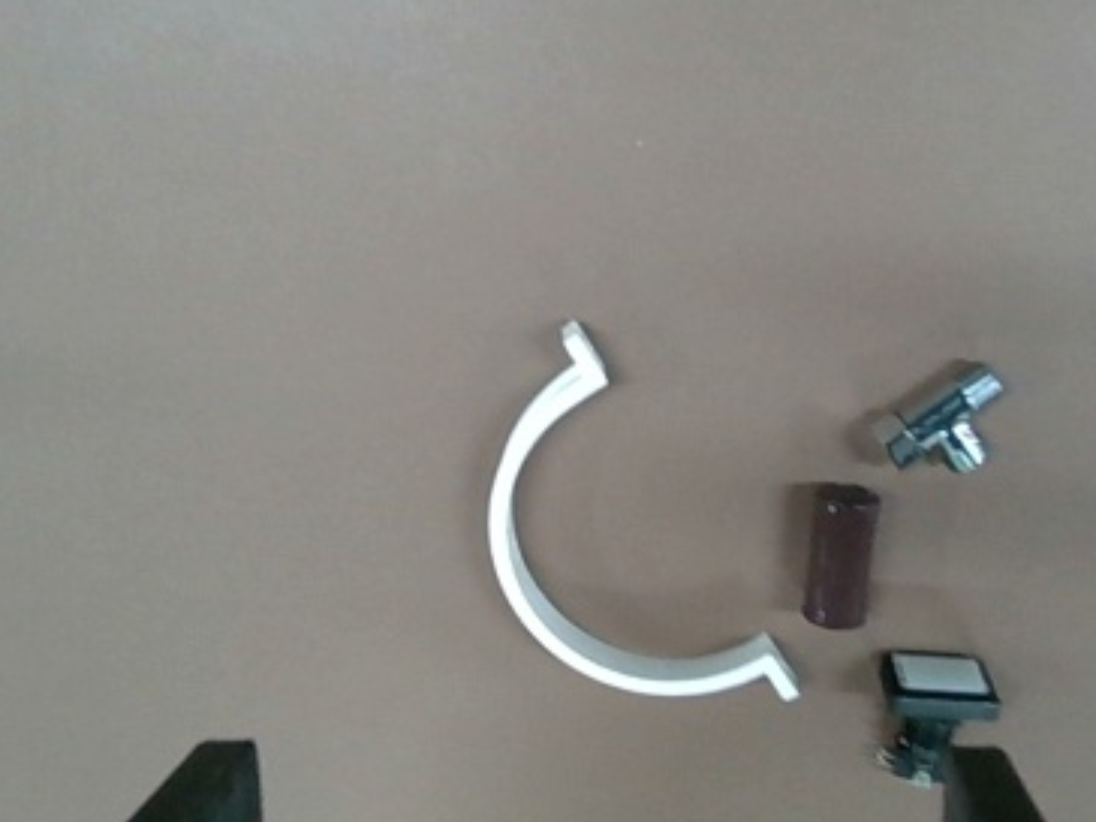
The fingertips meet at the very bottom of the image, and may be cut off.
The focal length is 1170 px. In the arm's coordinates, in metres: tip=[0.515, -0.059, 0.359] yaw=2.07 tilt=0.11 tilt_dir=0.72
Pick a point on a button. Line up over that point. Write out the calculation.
Button: pixel (937, 678)
Where the gripper would land: (631, 351)
Error right in the picture ~ 0.138 m
Error up in the picture ~ -0.155 m
Picture right, in the arm's axes = (cos(yaw), sin(yaw)) = (cos(2.07), sin(2.07)) = (-0.479, 0.878)
Picture up, in the arm's axes = (-sin(yaw), cos(yaw)) = (-0.878, -0.479)
Move = error right * picture right + error up * picture up = 0.138 * (-0.479, 0.878) + (-0.155) * (-0.878, -0.479) = (0.070, 0.195) m
Target = tip + move = (0.515, -0.059) + (0.070, 0.195) = (0.585, 0.136) m
Length of the move = sqrt(0.070**2 + 0.195**2) = 0.207 m
Lined up before moving (within 0.02 m)? 0.207 >= 0.02, so no
